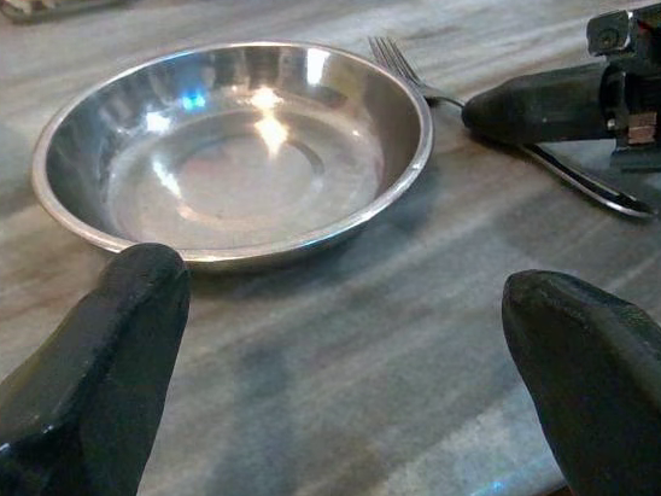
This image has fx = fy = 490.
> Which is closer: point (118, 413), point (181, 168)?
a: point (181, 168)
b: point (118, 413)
b
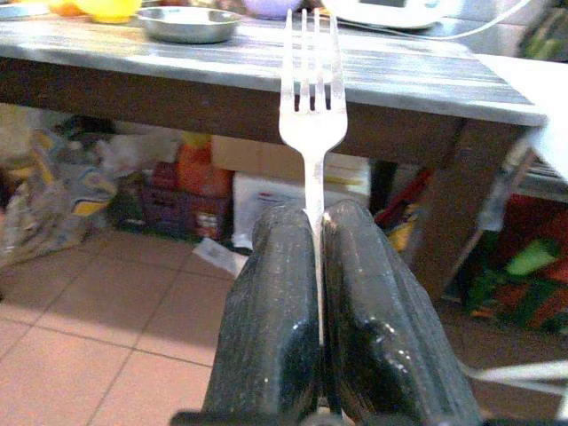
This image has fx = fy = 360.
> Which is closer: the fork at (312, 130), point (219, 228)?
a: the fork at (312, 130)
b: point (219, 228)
a
